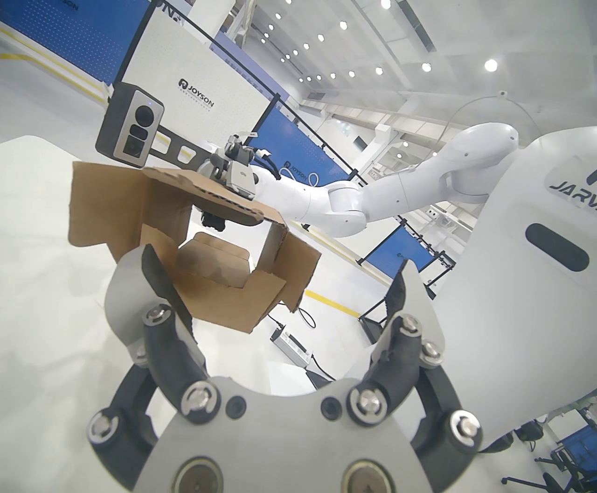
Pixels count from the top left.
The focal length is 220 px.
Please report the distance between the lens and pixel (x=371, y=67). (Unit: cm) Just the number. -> 472.5
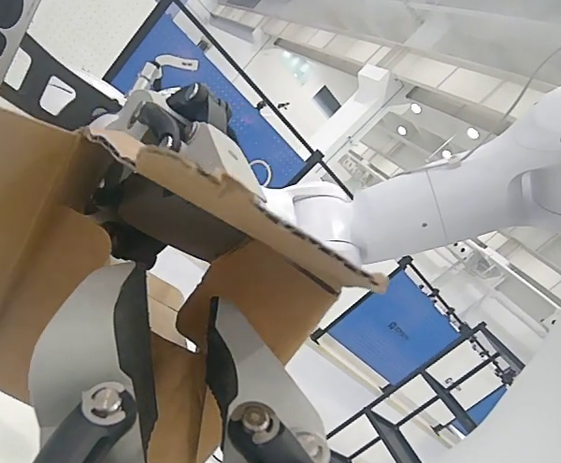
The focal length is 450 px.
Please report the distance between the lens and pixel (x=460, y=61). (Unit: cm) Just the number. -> 562.7
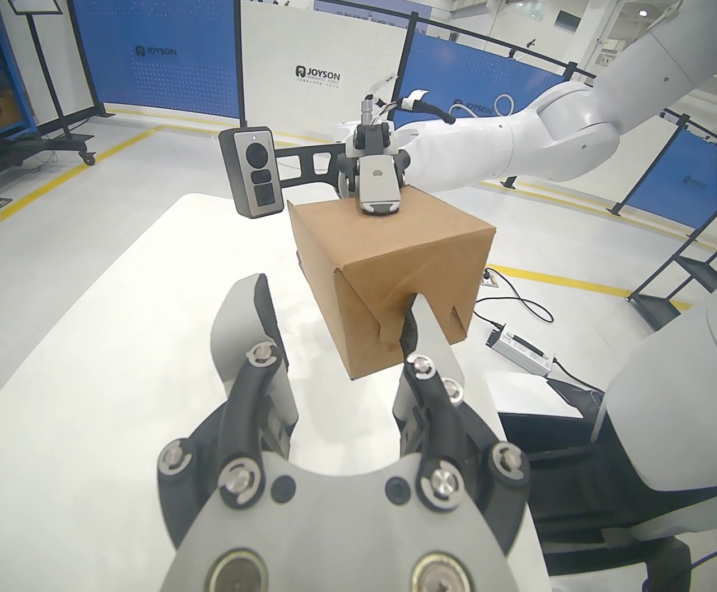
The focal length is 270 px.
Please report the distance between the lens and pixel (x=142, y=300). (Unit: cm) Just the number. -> 37.5
